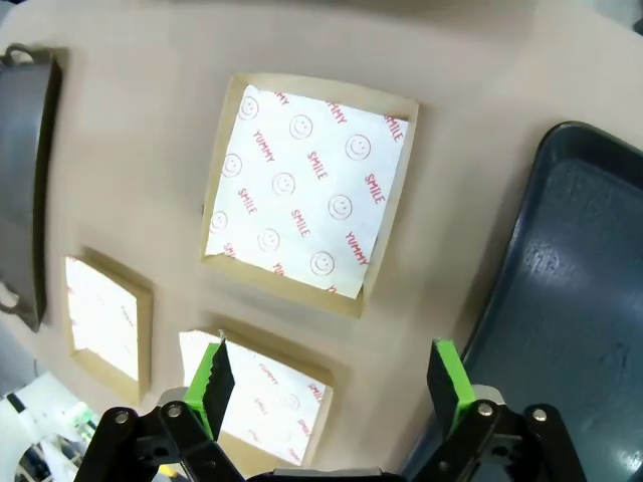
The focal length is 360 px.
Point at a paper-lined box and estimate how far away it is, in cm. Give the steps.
Location: (311, 155)
Edges: (278, 293), (328, 81)
Size in pixels = sqrt((328 - 278)^2 + (293 - 81)^2) = 218 px
Actual size: about 15.0 cm
Distance = focal length * actual size / size in pixels = 360 * 15.0 / 218 = 24.8 cm
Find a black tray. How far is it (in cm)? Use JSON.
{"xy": [557, 341], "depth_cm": 22.1}
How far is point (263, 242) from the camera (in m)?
0.274
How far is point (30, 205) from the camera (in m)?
0.372
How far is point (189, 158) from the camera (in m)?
0.282
